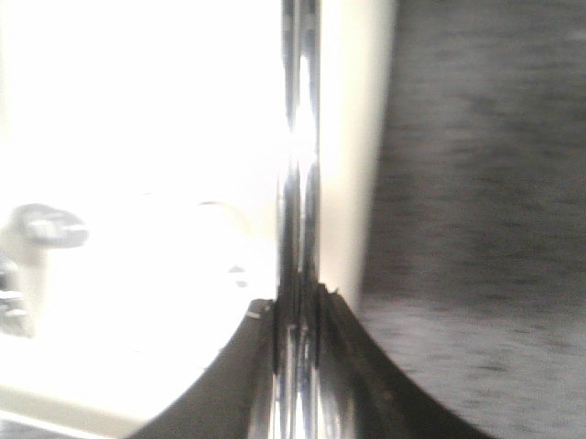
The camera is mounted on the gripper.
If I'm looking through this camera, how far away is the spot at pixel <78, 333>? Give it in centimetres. 18.6 centimetres, roughly.
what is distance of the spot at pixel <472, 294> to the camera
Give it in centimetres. Maybe 15.7 centimetres.
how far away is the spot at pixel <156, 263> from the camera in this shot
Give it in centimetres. Looks like 17.2 centimetres.
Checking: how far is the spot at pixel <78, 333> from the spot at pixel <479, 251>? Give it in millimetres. Best guess: 158 millimetres.
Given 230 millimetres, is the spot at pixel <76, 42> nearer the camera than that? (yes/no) Yes
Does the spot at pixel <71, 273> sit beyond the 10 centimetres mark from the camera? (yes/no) Yes
